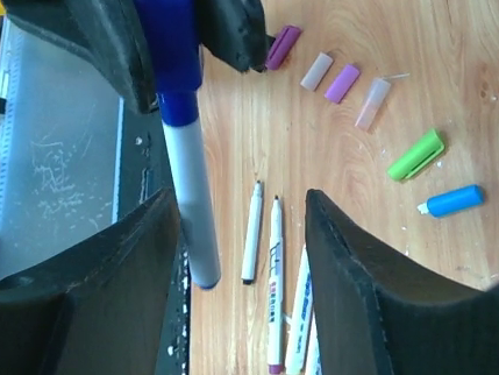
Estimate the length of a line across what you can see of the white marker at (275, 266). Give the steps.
Actual size ≈ 13.1 cm
Opposite edges: (275, 197), (275, 374)
Apparent size = 374 - 197 = 177 px
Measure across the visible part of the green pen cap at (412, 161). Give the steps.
Actual size ≈ 4.0 cm
Opposite edges: (394, 179), (440, 136)
Apparent size = √((440 - 394)² + (179 - 136)²) = 63 px
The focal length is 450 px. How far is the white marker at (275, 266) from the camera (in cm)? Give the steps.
Depth = focal length · actual size / apparent size = 450 · 13.1 / 177 = 33.3 cm
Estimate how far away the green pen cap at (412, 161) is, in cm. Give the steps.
Depth = focal length · actual size / apparent size = 450 · 4.0 / 63 = 28.6 cm
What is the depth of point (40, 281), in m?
0.074
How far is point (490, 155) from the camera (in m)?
0.270
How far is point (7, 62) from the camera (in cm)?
85.0
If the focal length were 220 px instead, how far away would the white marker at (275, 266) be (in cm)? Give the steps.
Depth = focal length · actual size / apparent size = 220 · 13.1 / 177 = 16.3 cm
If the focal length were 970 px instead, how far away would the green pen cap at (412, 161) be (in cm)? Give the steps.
Depth = focal length · actual size / apparent size = 970 · 4.0 / 63 = 61.6 cm
